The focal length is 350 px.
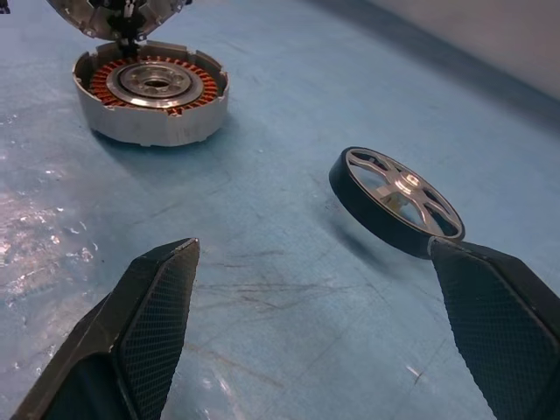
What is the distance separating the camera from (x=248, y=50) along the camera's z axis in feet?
1.19

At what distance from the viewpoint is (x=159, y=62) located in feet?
0.81

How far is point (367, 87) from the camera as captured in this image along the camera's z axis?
1.185 ft

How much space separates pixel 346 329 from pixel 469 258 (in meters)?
0.10

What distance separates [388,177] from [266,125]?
0.11m

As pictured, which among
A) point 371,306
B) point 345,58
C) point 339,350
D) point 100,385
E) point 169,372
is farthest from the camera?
point 345,58

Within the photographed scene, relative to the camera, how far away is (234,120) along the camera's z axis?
27.0cm

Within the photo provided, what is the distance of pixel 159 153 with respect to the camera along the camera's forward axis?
22.5 cm

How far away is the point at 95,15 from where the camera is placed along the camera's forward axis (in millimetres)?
222

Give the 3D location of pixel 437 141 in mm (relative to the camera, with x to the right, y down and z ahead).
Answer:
(148, -64, 317)

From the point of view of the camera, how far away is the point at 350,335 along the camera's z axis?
0.17 m

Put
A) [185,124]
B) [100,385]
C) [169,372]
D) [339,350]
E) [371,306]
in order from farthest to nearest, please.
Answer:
[185,124] → [371,306] → [339,350] → [169,372] → [100,385]

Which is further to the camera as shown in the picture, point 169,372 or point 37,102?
point 37,102

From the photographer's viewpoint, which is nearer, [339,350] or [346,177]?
[339,350]

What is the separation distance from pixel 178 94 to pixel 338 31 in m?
0.34

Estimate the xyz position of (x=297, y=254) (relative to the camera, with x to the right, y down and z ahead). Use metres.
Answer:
(0.011, 0.024, 0.192)

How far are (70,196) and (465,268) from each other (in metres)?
0.19

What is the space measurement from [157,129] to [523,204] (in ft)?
0.93

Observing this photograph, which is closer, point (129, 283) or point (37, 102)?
point (129, 283)

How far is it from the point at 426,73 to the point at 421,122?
134 millimetres

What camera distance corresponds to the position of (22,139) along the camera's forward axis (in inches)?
8.18

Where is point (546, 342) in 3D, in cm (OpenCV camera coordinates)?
(4.8, 2.4, 6.2)

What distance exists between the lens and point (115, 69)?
9.05 inches
